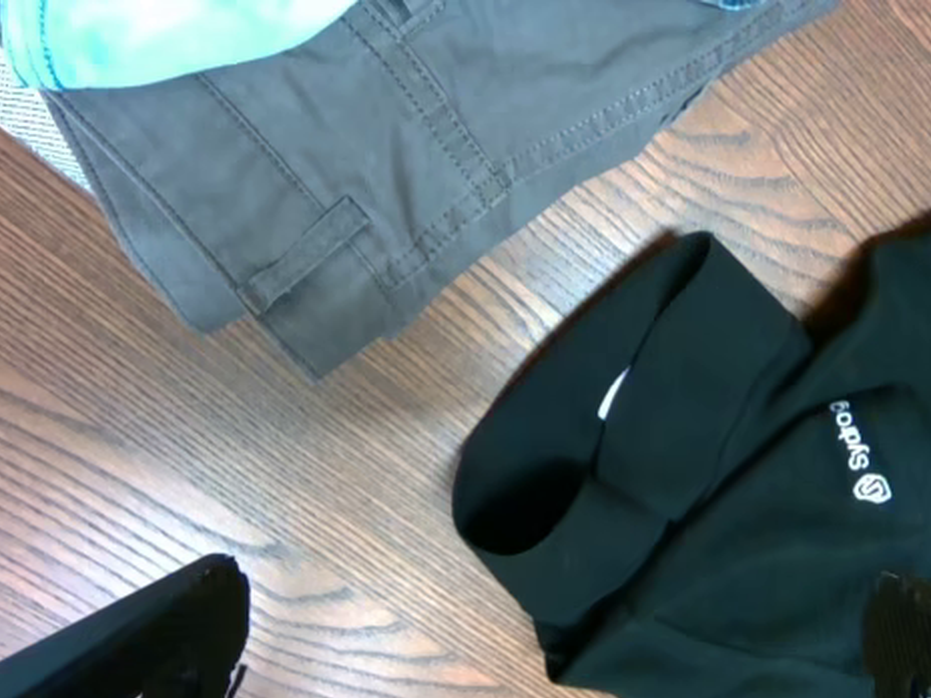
(1) Distance between end-effector fingertips and the black garment at <925, 450>?
Solution: 11.5 inches
(2) Distance the end effector must still advance to draw level with the small white logo at <871, 490>?
Solution: 7.2 inches
(3) How far must I translate sideways so my jaws align with the small white logo at <871, 490>?
Solution: 5.9 inches to the right
